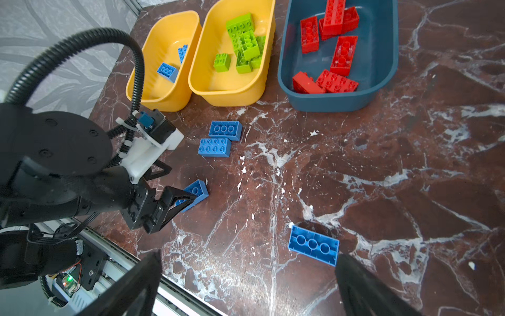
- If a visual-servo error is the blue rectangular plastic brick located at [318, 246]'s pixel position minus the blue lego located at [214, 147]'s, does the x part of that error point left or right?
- Right
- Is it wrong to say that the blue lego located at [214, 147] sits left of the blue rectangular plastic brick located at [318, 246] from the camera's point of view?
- No
